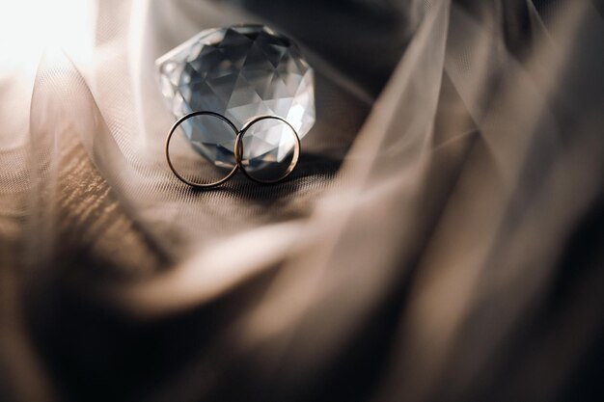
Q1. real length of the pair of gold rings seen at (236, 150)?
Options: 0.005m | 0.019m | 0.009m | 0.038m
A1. 0.038m

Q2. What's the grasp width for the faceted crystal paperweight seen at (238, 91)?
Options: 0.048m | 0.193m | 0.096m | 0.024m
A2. 0.048m

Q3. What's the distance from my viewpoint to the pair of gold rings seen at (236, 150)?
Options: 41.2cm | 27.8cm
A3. 27.8cm

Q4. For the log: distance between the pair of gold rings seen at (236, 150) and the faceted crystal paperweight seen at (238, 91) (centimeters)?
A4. 1.7cm.

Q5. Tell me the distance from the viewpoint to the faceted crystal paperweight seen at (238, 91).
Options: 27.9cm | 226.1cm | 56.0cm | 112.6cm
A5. 27.9cm

